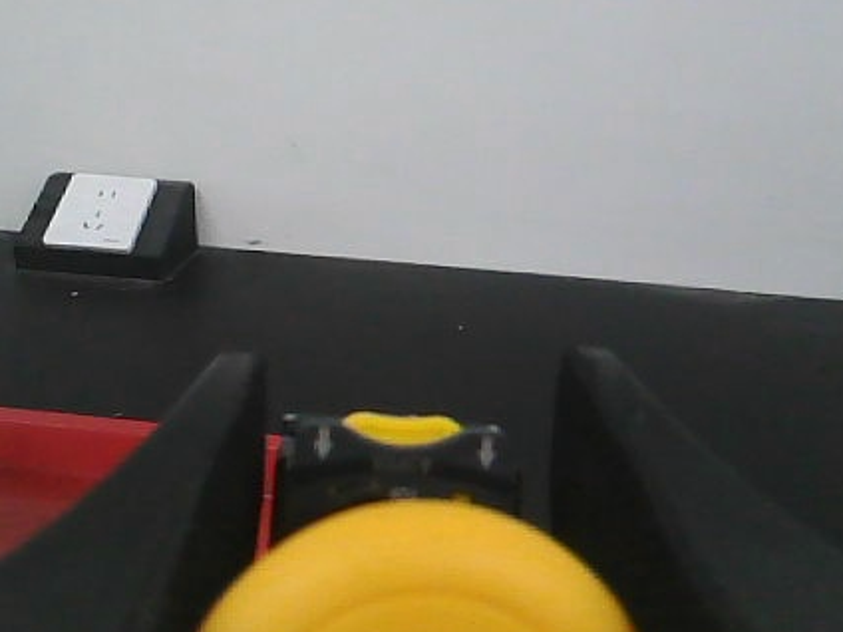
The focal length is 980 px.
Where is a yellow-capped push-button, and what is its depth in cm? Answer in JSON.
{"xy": [422, 609], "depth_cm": 7.7}
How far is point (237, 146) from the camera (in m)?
0.957
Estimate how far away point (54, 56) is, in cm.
95.4
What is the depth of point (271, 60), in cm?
92.0
